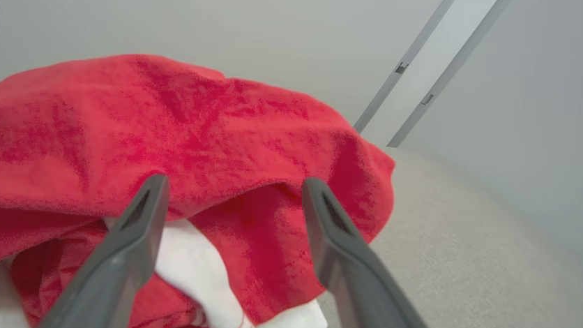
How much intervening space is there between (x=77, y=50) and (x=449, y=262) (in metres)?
0.596

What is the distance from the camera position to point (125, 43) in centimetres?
54.0

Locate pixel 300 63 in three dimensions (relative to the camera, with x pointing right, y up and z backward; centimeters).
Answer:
(1.9, 25.0, -86.2)

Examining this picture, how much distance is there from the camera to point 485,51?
1.045 metres

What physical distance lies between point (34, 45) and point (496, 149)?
1061 millimetres

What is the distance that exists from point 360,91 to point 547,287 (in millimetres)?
761

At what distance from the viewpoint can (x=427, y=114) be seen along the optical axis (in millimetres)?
1181

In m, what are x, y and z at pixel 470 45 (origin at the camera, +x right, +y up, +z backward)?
(0.520, 0.347, -1.082)

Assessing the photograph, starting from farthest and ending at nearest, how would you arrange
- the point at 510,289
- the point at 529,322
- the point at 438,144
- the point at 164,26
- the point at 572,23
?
1. the point at 438,144
2. the point at 572,23
3. the point at 164,26
4. the point at 510,289
5. the point at 529,322

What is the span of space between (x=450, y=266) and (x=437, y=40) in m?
0.929

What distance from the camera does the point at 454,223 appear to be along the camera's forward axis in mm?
519

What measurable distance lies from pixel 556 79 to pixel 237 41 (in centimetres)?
75.1

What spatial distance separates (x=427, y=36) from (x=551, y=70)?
0.363 meters

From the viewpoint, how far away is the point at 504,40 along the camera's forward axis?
0.998m

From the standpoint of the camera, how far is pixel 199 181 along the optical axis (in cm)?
12.8

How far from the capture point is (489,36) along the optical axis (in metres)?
1.036

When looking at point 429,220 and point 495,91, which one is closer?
point 429,220

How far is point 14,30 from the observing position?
42.2 centimetres

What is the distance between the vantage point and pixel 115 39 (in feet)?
1.721

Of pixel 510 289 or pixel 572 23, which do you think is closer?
pixel 510 289

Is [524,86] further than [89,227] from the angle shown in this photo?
Yes

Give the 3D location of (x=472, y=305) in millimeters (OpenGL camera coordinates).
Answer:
(173, -136, -351)

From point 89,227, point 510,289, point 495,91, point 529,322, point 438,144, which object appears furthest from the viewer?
point 438,144
